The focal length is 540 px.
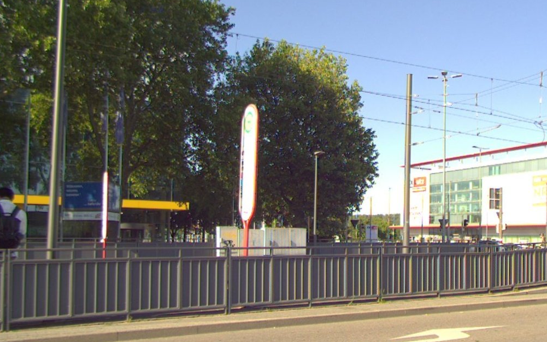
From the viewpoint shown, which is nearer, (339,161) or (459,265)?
(459,265)

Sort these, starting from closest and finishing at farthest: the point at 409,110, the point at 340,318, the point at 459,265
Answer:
the point at 340,318
the point at 459,265
the point at 409,110

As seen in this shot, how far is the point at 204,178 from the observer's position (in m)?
36.9

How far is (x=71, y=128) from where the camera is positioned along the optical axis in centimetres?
3607

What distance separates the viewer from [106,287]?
7.23m

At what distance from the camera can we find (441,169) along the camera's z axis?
4191cm

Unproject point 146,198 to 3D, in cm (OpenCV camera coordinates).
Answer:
(-1270, 270, 5561)

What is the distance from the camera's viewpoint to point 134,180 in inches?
1745

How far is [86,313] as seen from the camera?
23.5 ft

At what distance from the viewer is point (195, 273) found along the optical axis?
25.6 ft

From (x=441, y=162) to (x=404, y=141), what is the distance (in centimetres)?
1810

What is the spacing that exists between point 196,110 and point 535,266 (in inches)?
1136

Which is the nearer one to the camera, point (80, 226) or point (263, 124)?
point (263, 124)

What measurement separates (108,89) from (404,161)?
1518cm

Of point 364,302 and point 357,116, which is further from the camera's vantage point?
point 357,116

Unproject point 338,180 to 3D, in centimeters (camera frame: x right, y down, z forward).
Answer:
(499, 71, 4073)

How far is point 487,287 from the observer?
1078 cm

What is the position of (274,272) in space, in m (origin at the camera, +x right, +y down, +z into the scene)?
(0.02, 1.52, 8.30)

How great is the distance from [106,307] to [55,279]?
0.74 m

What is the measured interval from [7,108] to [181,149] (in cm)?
1048

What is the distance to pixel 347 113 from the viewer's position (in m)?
43.6

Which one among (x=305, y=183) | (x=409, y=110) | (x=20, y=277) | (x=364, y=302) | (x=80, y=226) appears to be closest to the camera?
(x=20, y=277)

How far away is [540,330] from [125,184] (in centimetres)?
3524
